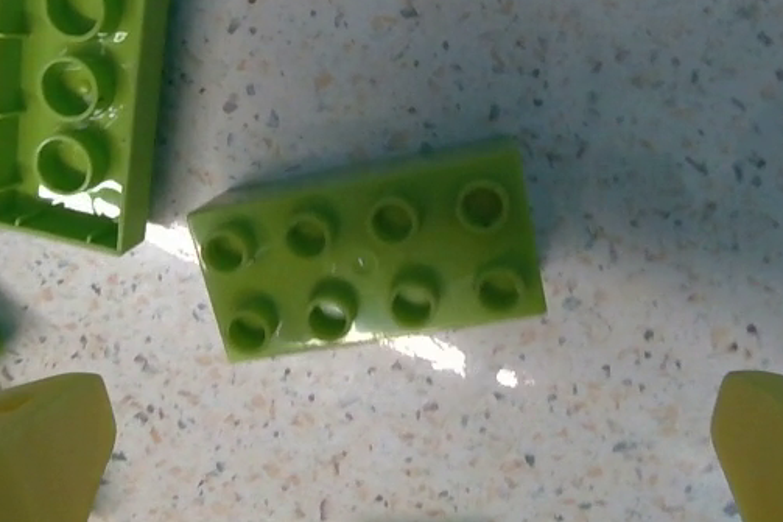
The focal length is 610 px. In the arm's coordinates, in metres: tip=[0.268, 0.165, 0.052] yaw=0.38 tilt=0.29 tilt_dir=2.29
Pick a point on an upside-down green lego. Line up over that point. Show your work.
Upside-down green lego: at (72, 100)
Where the gripper would land: (420, 342)
Offset right in the image: about -0.072 m
Offset up in the image: about 0.044 m
Image right, in the arm's axes = (cos(yaw), sin(yaw)) = (cos(0.38), sin(0.38)) = (0.929, 0.371)
Image up, in the arm's axes = (-sin(yaw), cos(yaw)) = (-0.371, 0.929)
Move = offset right * image right + offset up * image up = -0.072 * (0.929, 0.371) + 0.044 * (-0.371, 0.929) = (-0.083, 0.014) m
Goal = tip + move = (0.268, 0.165) + (-0.083, 0.014) = (0.185, 0.179) m
Length of the move = sqrt((-0.083)^2 + 0.014^2) = 0.084 m
Lined up before the move (within 0.02 m)? 0.084 >= 0.02, so no
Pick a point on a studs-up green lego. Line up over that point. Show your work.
Studs-up green lego: at (368, 248)
Where the gripper would land: (420, 342)
Offset right in the image: about -0.009 m
Offset up in the image: about 0.017 m
Image right, in the arm's axes = (cos(yaw), sin(yaw)) = (cos(0.38), sin(0.38)) = (0.929, 0.371)
Image up, in the arm's axes = (-sin(yaw), cos(yaw)) = (-0.371, 0.929)
Move = offset right * image right + offset up * image up = -0.009 * (0.929, 0.371) + 0.017 * (-0.371, 0.929) = (-0.015, 0.012) m
Goal = tip + move = (0.268, 0.165) + (-0.015, 0.012) = (0.253, 0.177) m
Length of the move = sqrt((-0.015)^2 + 0.012^2) = 0.019 m
Lined up before the move (within 0.02 m)? 0.019 < 0.02, so yes
